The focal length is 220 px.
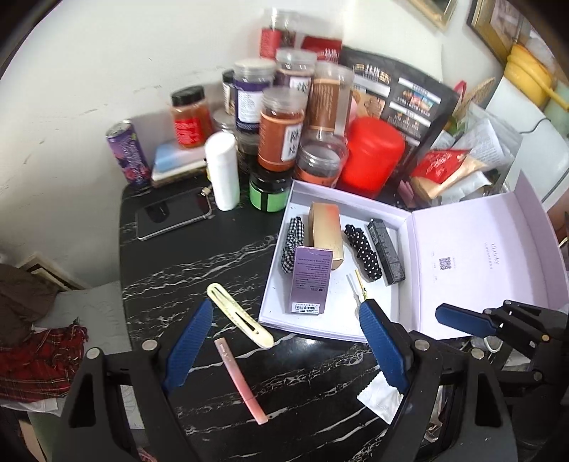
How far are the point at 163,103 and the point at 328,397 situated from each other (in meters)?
0.55

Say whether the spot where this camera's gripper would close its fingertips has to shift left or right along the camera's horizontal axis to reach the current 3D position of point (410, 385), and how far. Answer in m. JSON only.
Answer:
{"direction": "right", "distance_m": 0.043}

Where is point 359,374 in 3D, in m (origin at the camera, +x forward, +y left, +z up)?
(0.260, -0.110, -0.194)

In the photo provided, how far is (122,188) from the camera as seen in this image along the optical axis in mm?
392

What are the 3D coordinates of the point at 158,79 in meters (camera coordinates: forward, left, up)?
(0.250, 0.215, 0.275)

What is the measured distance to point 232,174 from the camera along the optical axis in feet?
1.01

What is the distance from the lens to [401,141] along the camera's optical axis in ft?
0.97

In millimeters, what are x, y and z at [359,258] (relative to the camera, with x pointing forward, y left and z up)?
(342, -123, -30)

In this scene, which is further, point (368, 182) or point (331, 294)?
point (368, 182)

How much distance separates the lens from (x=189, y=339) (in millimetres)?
82

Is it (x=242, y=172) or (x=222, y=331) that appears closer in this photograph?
(x=222, y=331)

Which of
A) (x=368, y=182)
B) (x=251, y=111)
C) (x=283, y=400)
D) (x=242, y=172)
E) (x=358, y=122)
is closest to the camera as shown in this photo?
(x=283, y=400)

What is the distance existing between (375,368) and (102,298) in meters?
0.76

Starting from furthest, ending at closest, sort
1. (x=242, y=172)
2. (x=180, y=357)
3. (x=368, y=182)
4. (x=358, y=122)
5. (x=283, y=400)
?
(x=242, y=172), (x=368, y=182), (x=358, y=122), (x=283, y=400), (x=180, y=357)

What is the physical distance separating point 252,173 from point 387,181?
0.31 m

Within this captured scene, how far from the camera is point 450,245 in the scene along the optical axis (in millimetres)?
265

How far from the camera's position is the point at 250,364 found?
0.26 m

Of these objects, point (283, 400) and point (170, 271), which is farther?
point (170, 271)

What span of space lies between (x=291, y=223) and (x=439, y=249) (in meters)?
0.24

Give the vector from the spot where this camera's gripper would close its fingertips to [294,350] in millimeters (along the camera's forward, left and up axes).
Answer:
(142, -15, -116)

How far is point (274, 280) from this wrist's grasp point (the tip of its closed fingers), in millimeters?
186

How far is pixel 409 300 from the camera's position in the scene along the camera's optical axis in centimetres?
28.8

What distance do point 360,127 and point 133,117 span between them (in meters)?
0.40

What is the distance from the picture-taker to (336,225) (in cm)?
32.8

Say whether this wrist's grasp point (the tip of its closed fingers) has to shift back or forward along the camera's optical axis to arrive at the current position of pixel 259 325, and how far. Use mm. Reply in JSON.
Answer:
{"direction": "forward", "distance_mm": 133}

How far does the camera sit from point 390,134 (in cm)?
29.7

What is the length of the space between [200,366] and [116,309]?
47.6 centimetres
